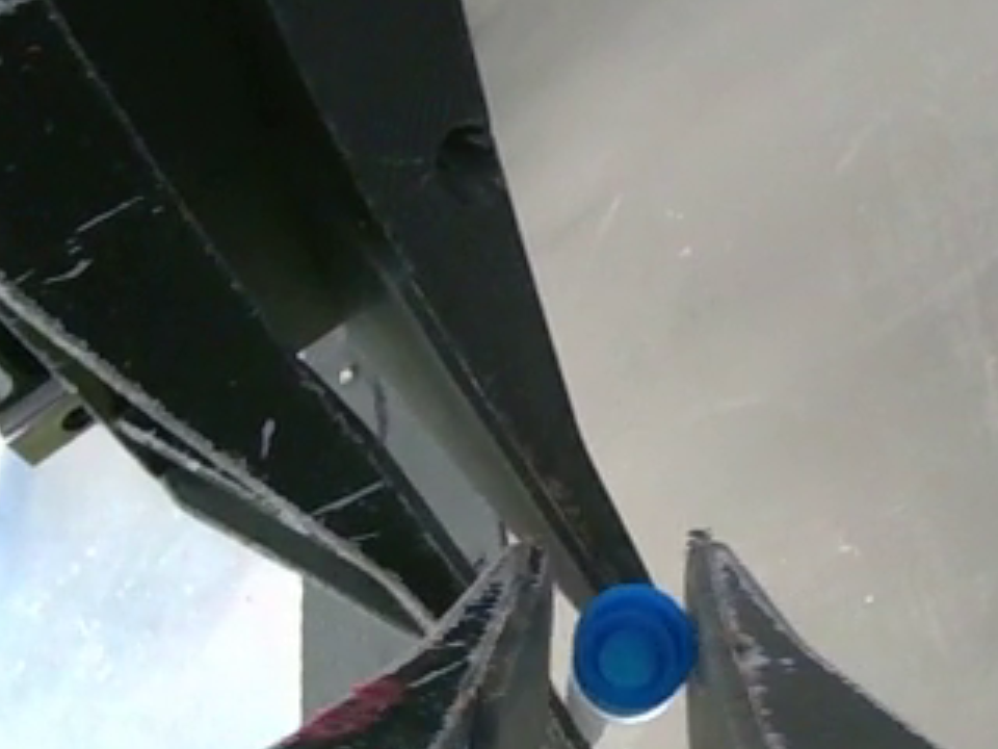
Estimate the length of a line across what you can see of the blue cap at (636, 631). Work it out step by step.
Real size ≈ 1.3 cm
Edge pixels: (636, 585), (636, 716)
Size in pixels = 716 - 585 = 131 px
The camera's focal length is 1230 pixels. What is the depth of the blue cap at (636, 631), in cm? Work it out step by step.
Distance from the camera = focal length × real size / size in pixels = 1230 × 1.3 / 131 = 12.2 cm
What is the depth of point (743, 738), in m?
0.089
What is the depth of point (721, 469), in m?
0.381
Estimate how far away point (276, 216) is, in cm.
15.9
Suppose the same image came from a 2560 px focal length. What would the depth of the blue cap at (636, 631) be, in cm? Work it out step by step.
Distance from the camera = focal length × real size / size in pixels = 2560 × 1.3 / 131 = 25.4 cm
